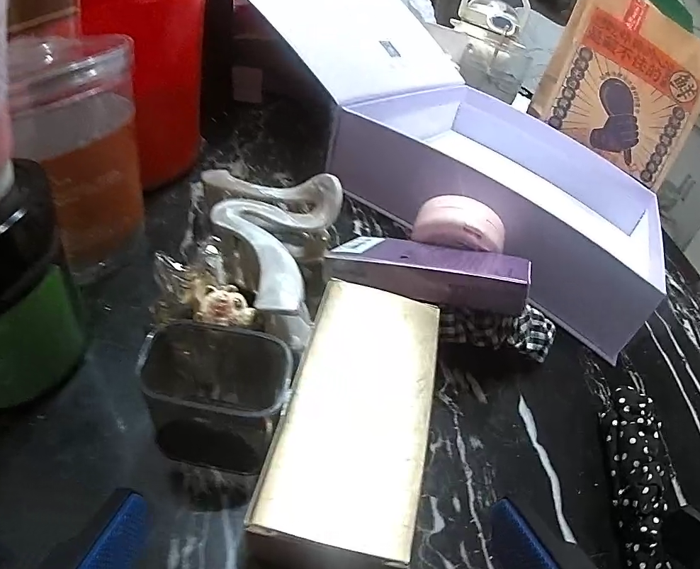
**Question:** Range to pixel (300, 424), in cm? No need to be exact.
**Answer:** roughly 12 cm

**Question:** From the camera, how far is pixel (361, 410), in cm? No need to be exact.
**Answer:** roughly 13 cm

**Question:** What depth would a depth sensor at the camera report for pixel (642, 173), in cm? No need to be exact.
**Answer:** roughly 38 cm

**Question:** please estimate depth for pixel (454, 159)
[cm] No need to be exact.
**Answer:** roughly 24 cm

**Question:** More than 20 cm between the camera and pixel (318, 108)?
**Answer:** yes

**Question:** Depth reading at pixel (264, 52), in cm? No need to be exact.
**Answer:** roughly 37 cm

**Question:** Please determine how far apart pixel (264, 52) and pixel (300, 424) are. [cm] No need to be exact.
**Answer:** roughly 37 cm

